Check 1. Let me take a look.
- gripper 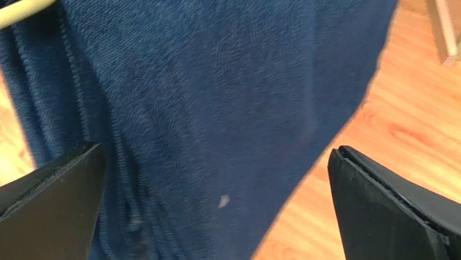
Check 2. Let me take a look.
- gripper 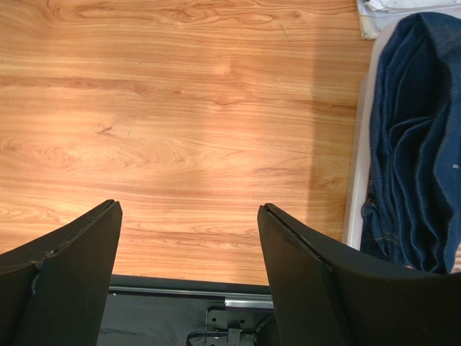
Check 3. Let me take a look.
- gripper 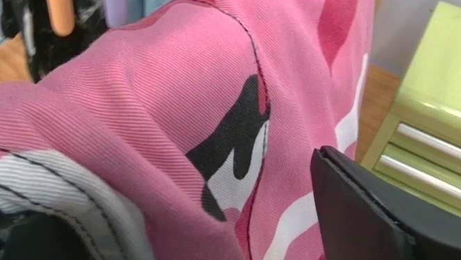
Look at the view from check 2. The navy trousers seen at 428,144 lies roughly 226 millimeters from the fingertips.
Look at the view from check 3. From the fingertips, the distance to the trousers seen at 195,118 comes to 32 millimeters.
